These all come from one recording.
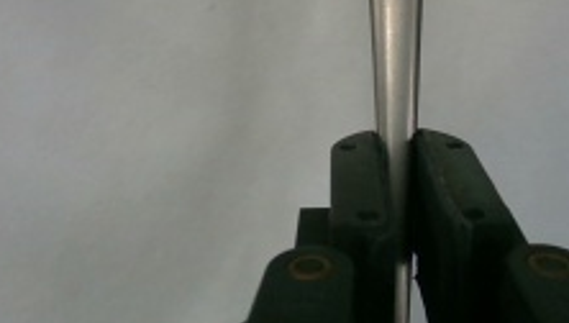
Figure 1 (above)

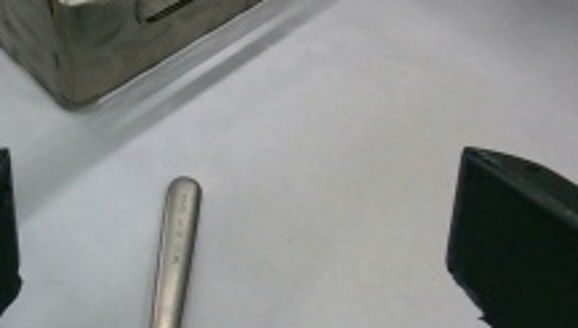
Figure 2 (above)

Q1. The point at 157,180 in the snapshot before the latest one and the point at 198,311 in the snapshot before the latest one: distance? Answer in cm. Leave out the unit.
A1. 3.5

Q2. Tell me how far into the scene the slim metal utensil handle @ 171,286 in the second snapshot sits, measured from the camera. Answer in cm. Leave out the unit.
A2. 19.4

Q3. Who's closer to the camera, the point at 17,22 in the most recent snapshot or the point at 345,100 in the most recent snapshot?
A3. point at 17,22 in the most recent snapshot

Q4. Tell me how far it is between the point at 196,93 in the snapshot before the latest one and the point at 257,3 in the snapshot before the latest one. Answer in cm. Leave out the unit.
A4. 2.8

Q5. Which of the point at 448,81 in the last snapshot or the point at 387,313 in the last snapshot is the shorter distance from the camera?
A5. point at 387,313 in the last snapshot

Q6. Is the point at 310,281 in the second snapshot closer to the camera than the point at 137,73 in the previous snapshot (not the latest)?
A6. no

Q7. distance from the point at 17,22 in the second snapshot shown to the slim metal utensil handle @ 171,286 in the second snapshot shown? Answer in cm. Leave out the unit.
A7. 12.0

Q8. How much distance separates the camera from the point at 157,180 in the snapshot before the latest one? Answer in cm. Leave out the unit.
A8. 14.6

